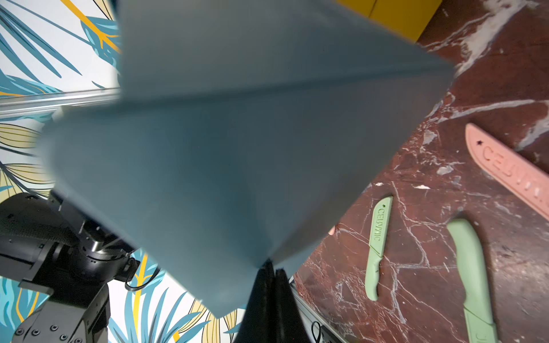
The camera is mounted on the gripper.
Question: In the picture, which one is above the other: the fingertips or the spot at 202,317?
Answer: the fingertips

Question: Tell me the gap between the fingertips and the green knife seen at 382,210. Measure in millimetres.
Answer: ~209 mm

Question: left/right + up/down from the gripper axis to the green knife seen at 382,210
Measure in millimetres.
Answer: right by 143 mm and down by 67 mm

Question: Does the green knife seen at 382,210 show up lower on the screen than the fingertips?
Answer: no

